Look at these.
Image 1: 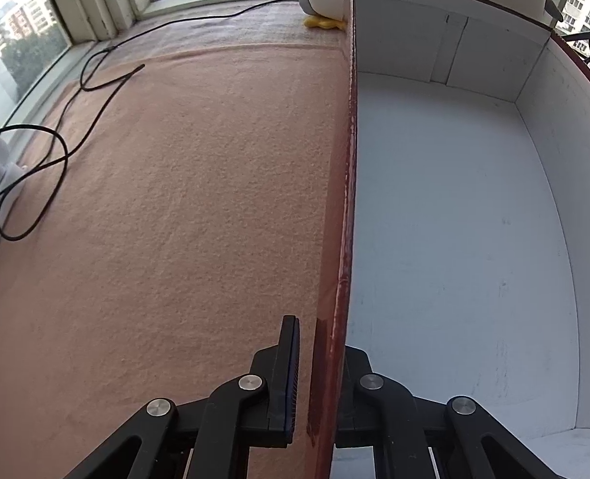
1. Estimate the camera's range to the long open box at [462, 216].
17.4 cm
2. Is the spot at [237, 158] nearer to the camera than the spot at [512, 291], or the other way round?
the spot at [512, 291]
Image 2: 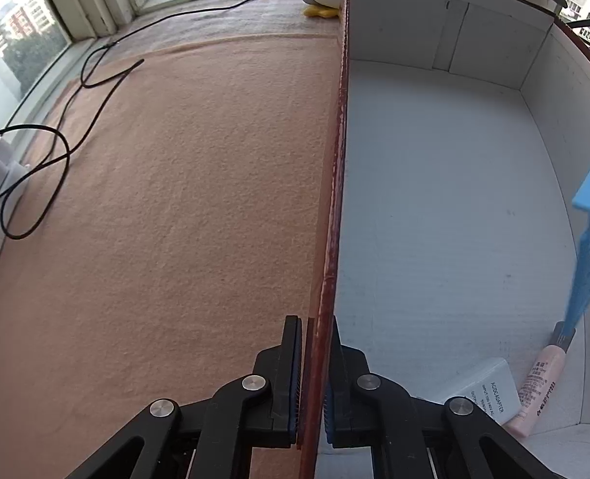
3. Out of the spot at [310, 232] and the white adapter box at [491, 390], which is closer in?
the white adapter box at [491, 390]
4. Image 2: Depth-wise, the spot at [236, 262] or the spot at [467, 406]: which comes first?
the spot at [467, 406]
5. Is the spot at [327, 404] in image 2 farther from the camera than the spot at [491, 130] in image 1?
no
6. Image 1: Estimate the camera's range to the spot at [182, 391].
14.1 cm
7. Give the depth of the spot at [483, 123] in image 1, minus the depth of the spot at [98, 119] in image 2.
-3.5 cm
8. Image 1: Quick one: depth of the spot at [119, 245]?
18.2 cm
